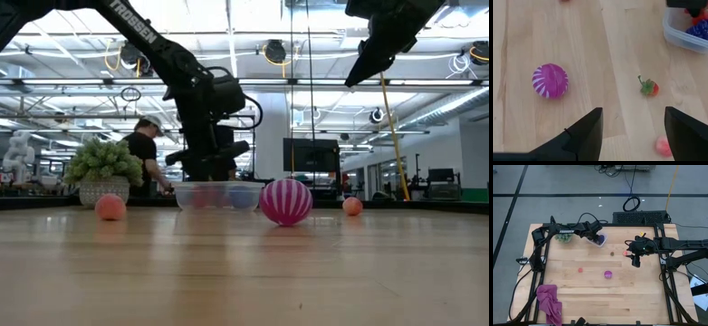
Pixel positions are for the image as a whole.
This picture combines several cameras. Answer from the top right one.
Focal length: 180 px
1. Compute the depth of the striped magenta ball @ [550, 80] in camera coordinates.
A: 10.9 in B: 31.8 in C: 18.6 in D: 54.3 in
A: 10.9 in
2. To grasp the striped magenta ball @ [550, 80], what opening width is needed?
A: 3.9 in B: 1.1 in C: 0.6 in D: 2.1 in
D: 2.1 in
